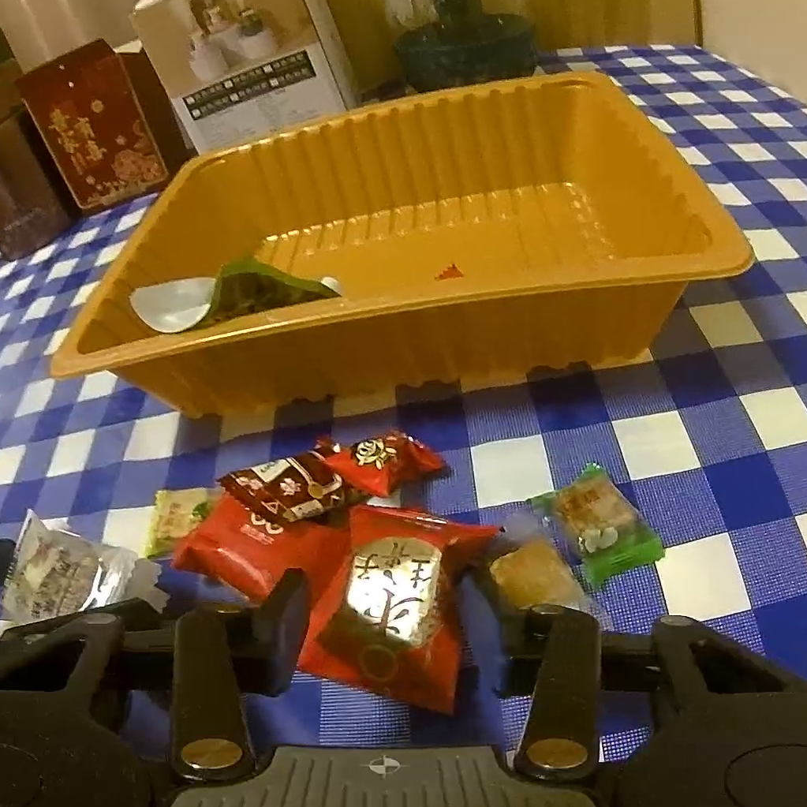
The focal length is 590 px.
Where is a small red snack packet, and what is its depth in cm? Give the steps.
Pixel: (374, 464)
Edge pixels: (337, 472), (437, 453)
Size in pixels = √((437 − 337)² + (472 − 453)²) = 102 px
True size ≈ 3.7 cm
Depth = focal length × true size / size in pixels = 590 × 3.7 / 102 = 21.4 cm
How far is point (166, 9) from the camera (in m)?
0.336
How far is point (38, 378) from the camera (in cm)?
33.9
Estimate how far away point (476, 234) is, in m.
0.308
